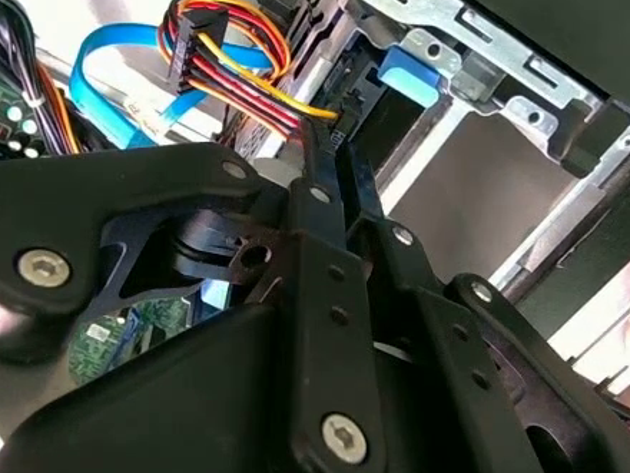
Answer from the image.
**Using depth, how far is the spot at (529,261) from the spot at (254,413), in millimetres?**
around 123 millimetres

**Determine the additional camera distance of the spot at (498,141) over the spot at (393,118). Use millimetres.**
around 80 millimetres

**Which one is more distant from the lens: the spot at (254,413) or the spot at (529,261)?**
the spot at (529,261)

